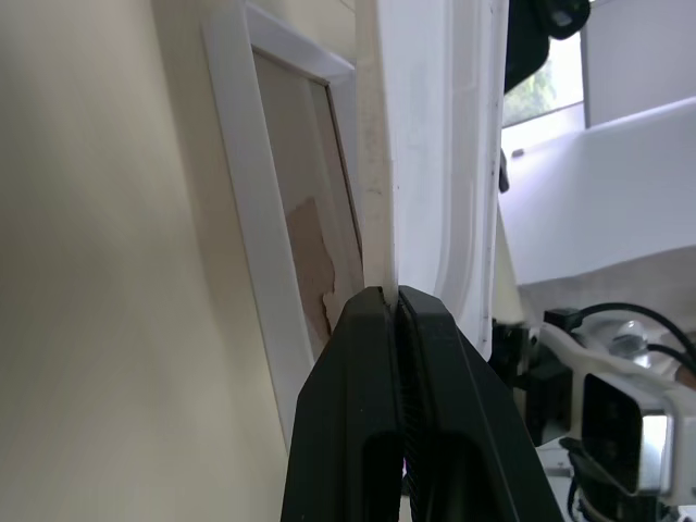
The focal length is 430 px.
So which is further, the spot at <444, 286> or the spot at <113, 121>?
the spot at <444, 286>
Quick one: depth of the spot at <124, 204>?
approximately 13.5cm
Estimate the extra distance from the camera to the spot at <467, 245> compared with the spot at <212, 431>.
approximately 3.0cm
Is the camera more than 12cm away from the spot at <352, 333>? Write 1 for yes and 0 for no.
0
